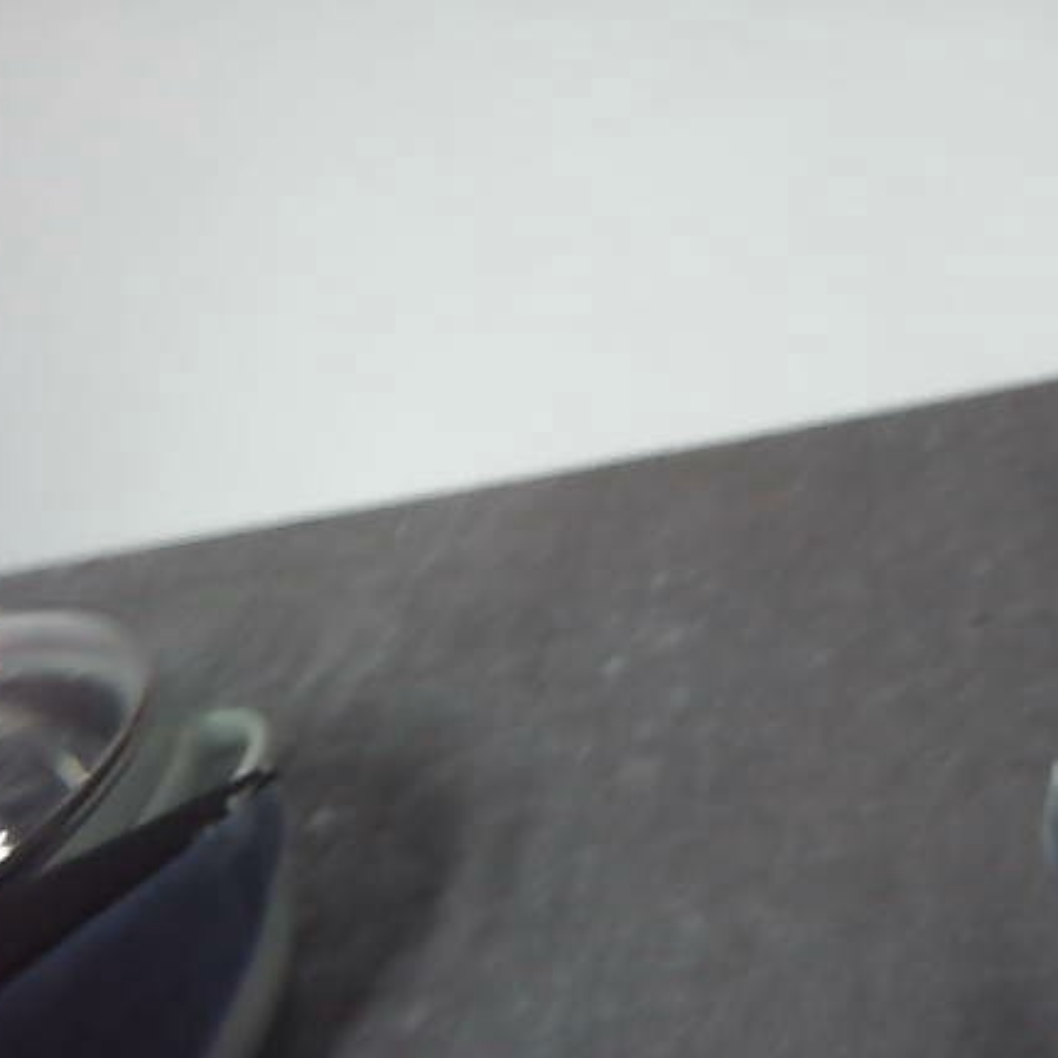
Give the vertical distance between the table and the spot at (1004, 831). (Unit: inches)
0.0in
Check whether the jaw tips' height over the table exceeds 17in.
nope
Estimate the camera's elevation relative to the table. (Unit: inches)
12.1in
